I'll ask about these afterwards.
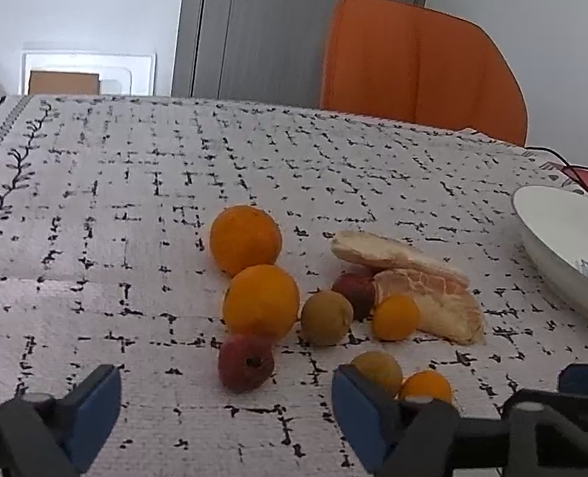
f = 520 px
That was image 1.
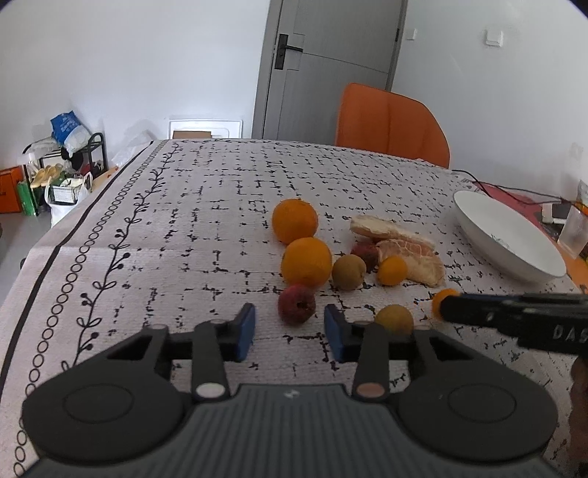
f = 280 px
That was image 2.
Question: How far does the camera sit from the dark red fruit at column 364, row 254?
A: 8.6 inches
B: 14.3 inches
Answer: A

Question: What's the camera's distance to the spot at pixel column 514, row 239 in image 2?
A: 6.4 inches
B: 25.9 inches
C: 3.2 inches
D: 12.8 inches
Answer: D

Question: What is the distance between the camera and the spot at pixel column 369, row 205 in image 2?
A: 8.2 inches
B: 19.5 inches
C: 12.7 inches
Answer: C

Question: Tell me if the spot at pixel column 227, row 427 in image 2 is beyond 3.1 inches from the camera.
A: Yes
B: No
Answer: B

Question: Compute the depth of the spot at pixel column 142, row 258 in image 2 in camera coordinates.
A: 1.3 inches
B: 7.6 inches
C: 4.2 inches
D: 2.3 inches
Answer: B

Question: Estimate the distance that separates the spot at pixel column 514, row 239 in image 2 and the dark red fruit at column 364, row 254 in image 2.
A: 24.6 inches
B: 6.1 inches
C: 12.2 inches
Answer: C

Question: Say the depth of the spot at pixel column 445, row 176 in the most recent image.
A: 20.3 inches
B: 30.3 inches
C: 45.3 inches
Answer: A

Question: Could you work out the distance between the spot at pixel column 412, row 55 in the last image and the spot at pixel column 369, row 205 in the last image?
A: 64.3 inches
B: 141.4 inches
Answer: A

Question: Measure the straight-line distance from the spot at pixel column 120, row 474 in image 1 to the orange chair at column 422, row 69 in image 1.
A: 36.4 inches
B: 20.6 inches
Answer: A

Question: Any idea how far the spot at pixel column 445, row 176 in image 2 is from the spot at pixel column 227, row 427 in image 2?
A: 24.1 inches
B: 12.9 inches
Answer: A

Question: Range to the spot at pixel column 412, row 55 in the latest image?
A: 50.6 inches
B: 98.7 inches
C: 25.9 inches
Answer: A

